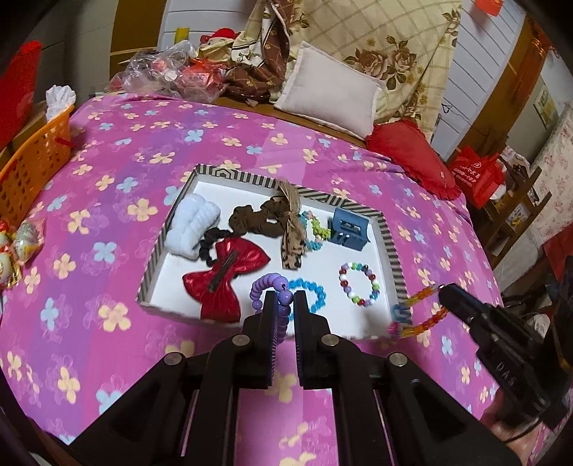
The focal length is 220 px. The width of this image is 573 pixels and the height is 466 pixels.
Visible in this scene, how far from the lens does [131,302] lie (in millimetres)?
196

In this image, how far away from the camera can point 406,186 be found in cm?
57.7

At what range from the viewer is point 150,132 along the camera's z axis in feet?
1.249

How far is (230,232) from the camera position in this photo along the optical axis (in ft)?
0.915

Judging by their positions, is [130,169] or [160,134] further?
[160,134]

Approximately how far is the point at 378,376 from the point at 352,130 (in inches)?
34.08

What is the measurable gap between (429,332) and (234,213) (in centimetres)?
36.6

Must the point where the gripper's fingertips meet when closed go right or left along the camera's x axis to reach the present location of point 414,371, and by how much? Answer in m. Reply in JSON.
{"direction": "right", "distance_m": 0.043}

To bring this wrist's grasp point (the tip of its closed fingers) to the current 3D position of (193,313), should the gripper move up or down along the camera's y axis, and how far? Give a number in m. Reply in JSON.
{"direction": "down", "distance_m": 0.044}

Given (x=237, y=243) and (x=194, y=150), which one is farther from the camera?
(x=194, y=150)

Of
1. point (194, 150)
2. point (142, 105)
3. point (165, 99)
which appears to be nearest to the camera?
point (194, 150)

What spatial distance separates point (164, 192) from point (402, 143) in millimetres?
776

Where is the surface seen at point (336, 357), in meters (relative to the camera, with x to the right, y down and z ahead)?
(0.018, 0.042, 0.070)

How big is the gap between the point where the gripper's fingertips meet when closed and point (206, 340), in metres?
0.131

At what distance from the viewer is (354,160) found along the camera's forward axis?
484mm

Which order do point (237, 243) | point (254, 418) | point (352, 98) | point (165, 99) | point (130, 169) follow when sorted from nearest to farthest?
point (254, 418), point (237, 243), point (130, 169), point (165, 99), point (352, 98)

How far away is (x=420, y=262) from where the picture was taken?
1.263 ft

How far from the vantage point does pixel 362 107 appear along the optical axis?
0.739 meters

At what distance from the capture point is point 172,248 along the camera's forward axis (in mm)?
224

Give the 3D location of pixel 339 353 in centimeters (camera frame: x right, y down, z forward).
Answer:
(1.9, 4.1, 7.1)

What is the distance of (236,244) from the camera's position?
25.0cm

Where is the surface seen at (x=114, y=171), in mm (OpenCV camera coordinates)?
(-309, -125, 291)

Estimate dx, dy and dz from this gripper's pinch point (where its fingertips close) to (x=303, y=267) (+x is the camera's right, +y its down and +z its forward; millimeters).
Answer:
(22, 1, 163)

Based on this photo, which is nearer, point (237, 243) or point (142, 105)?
point (237, 243)

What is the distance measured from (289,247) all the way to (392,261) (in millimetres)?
172

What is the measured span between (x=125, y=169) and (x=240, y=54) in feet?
2.202

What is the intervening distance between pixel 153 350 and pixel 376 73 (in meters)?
1.161
